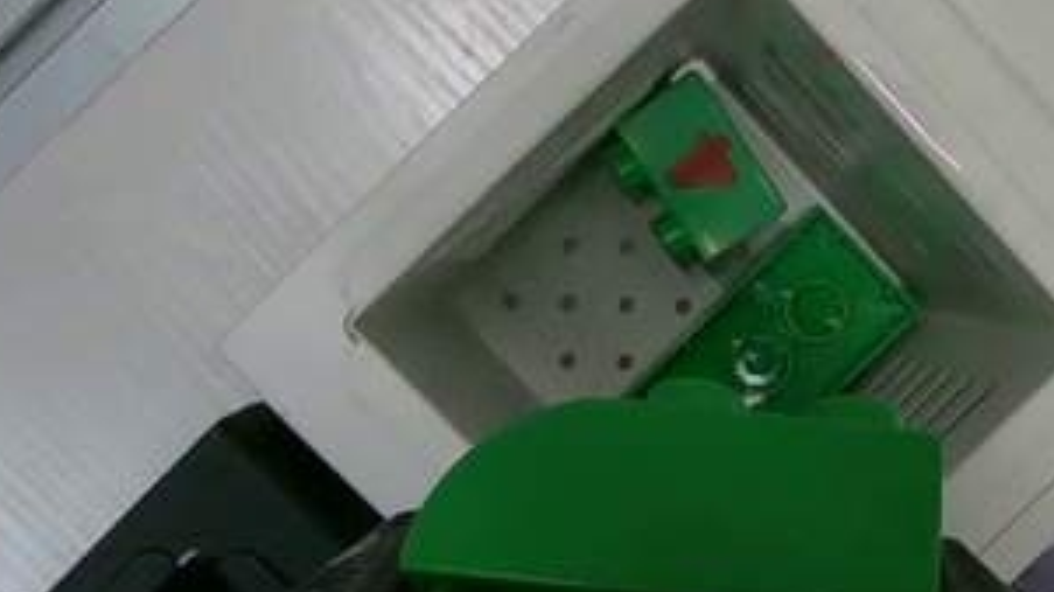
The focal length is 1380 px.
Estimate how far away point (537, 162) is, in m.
0.20
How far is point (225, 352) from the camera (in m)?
0.19
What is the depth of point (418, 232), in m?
0.19
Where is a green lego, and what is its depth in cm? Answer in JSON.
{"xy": [681, 152], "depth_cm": 25.5}
